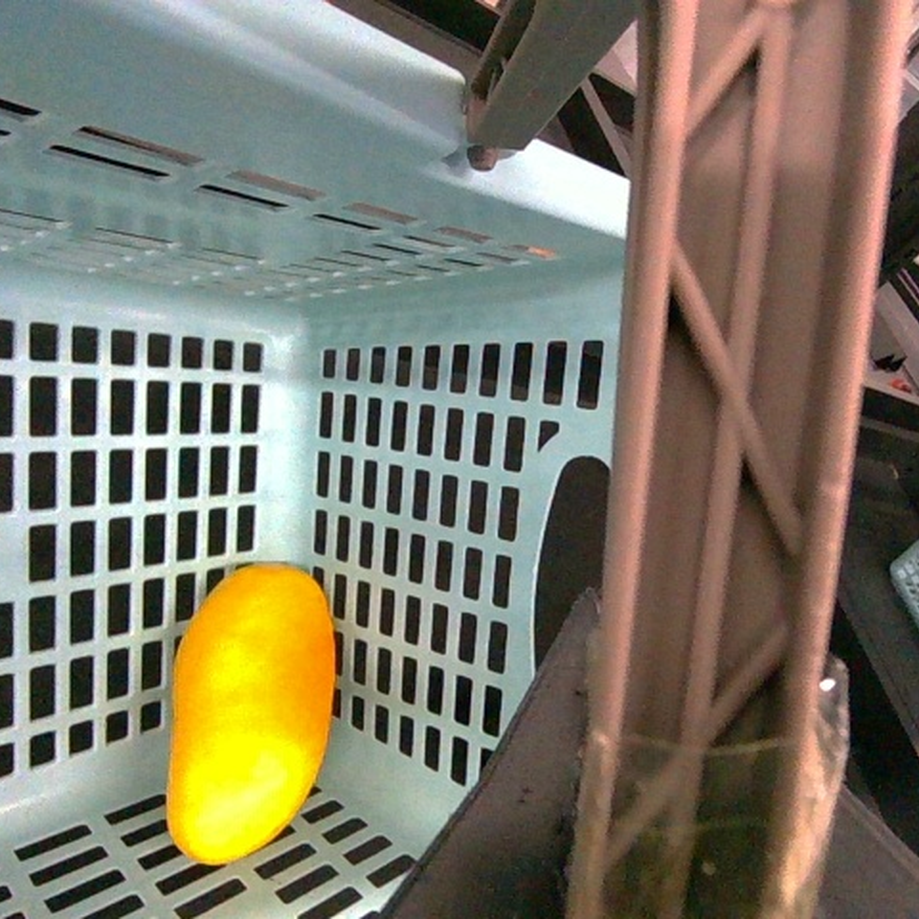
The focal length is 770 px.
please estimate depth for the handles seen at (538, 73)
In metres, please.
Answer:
0.120 metres
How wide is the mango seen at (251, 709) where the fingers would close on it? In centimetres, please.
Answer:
6.1 centimetres
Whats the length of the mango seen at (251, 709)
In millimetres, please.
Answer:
111 millimetres
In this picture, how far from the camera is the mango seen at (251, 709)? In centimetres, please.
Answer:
29.0 centimetres
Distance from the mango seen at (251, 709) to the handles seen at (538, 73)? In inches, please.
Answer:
10.1 inches
